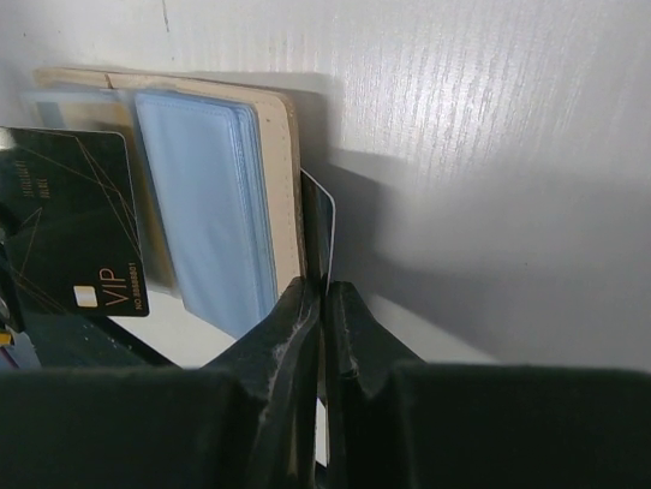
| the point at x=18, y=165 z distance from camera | 17 centimetres |
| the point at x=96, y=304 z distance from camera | 20 centimetres |
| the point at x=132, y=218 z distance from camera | 18 centimetres |
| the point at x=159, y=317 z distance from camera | 26 centimetres |
